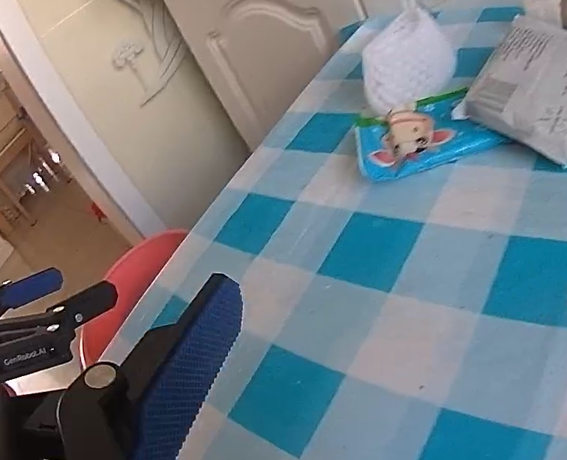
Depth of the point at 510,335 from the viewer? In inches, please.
It's about 8.4 inches away.
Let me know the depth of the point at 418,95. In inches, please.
Looks like 14.1 inches.
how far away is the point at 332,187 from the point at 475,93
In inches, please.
approx 5.2 inches
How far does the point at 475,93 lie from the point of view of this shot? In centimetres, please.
Looks like 29.4 centimetres.
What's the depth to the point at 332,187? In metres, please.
Its depth is about 0.358 metres.
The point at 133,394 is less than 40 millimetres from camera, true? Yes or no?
no
